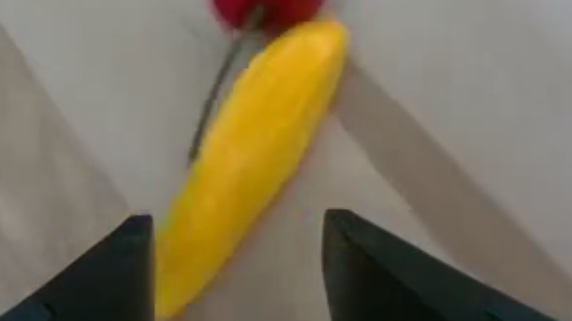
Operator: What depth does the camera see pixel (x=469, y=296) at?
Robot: Approx. 7.8 cm.
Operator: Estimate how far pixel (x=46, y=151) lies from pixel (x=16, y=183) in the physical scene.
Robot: Approx. 0.9 cm.
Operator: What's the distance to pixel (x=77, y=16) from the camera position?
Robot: Approx. 13.3 cm.
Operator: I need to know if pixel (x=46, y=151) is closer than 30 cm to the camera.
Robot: Yes.
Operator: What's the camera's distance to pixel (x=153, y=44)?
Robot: Approx. 13.2 cm.
